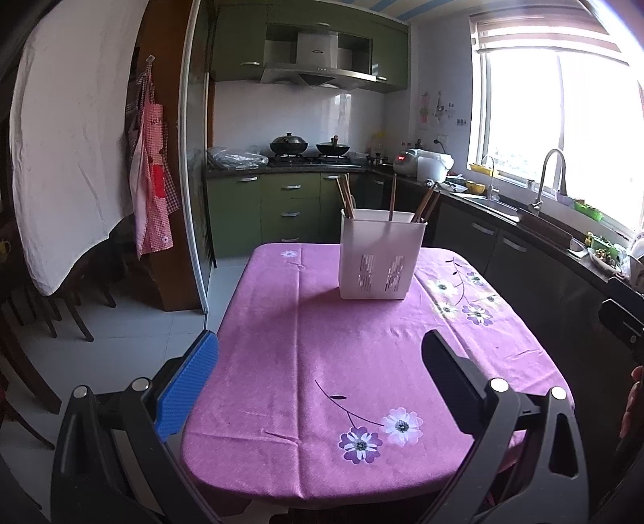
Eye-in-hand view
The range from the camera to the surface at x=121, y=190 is 0.894 metres.
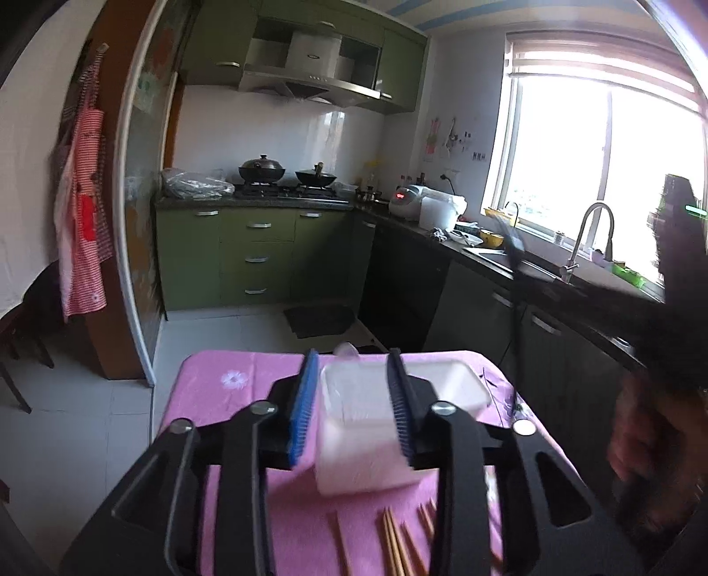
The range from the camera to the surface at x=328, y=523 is 0.205 metres.
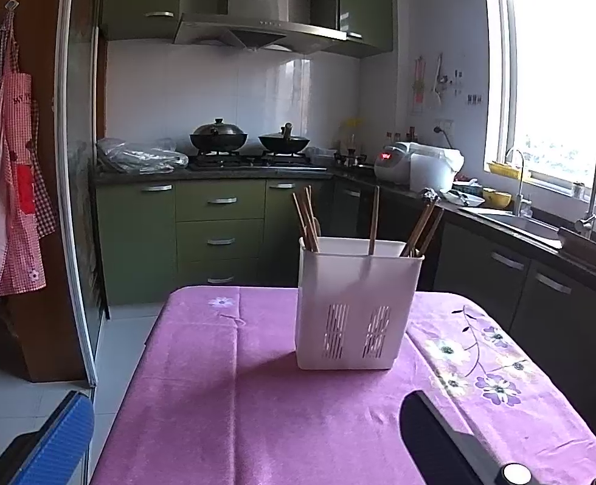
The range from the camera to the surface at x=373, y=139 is 2.438 metres.
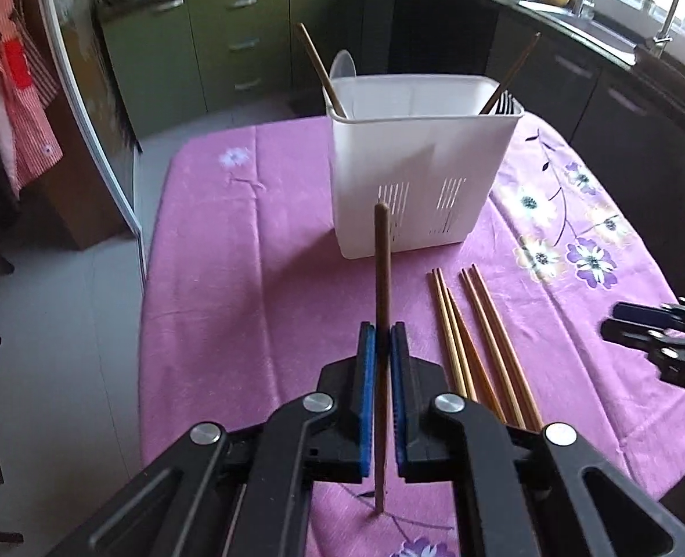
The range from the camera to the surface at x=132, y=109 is 1.381 metres.
